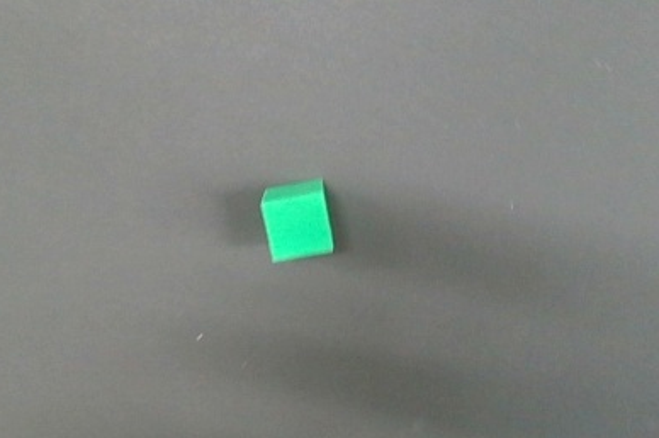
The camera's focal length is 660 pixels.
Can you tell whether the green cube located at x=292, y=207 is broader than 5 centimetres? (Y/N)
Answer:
N
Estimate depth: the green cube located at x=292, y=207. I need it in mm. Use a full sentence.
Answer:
The green cube located at x=292, y=207 sits 369 millimetres from the camera.
